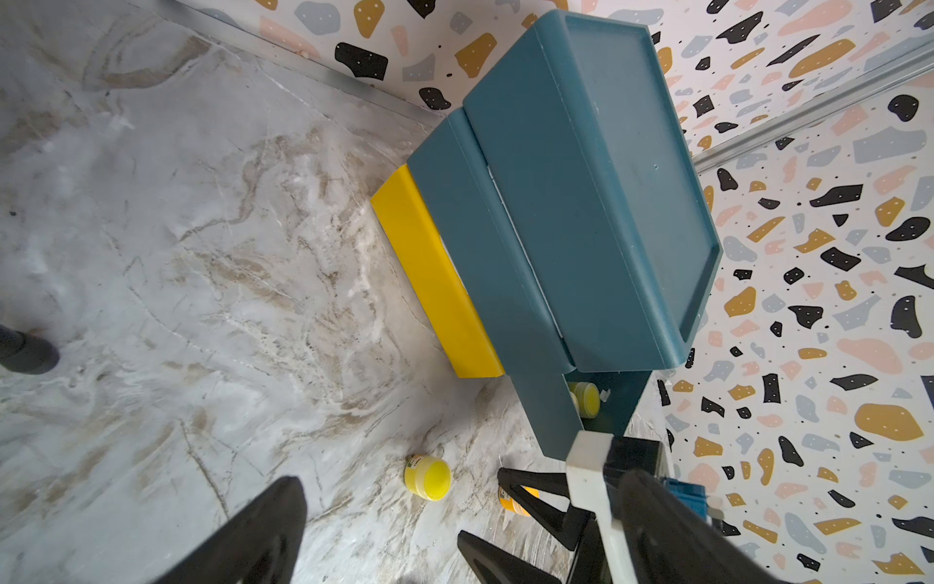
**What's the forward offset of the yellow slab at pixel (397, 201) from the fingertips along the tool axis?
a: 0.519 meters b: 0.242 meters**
b

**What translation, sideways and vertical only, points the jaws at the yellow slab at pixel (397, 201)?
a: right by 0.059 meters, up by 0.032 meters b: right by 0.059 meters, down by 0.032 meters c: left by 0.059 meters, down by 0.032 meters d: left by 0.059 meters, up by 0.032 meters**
d

